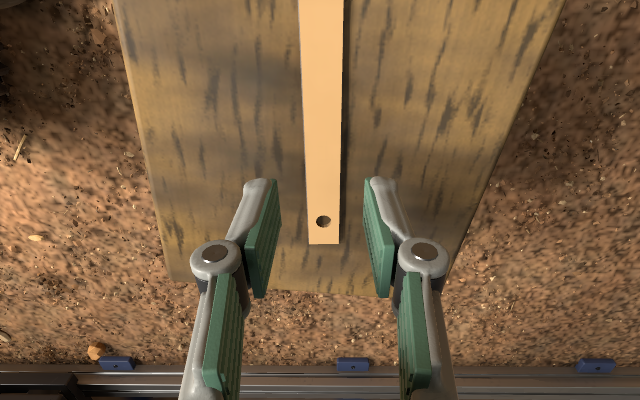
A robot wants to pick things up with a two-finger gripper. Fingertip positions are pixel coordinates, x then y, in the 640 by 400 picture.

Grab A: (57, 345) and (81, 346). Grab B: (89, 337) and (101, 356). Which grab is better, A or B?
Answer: B

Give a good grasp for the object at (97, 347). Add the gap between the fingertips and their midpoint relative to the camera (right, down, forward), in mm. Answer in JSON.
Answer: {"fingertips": [[87, 347], [110, 347]], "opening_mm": 44, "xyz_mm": [-404, 269, 621]}

